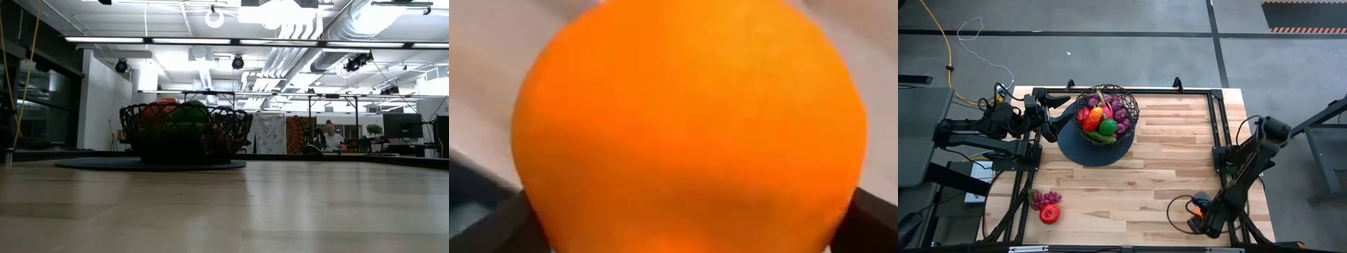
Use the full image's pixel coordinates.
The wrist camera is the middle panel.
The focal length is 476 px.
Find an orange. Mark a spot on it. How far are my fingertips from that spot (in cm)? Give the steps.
Where the fingertips would meet: pixel (693, 202), depth: about 10.9 cm
Orange: pixel (689, 138), depth: about 8.2 cm
Ahead = object depth - fingertip depth = 8.2 - 10.9 = -2.7 cm
Right of the fingertips: about -0.3 cm
Down from the fingertips: about -1.6 cm
Straight-line distance = sqrt(ahead^2 + right^2 + down^2) = sqrt((-2.7)^2 + (-0.3)^2 + (-1.6)^2) = 3.2 cm
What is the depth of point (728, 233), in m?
0.09
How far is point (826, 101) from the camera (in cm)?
8.4
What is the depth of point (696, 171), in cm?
8.3
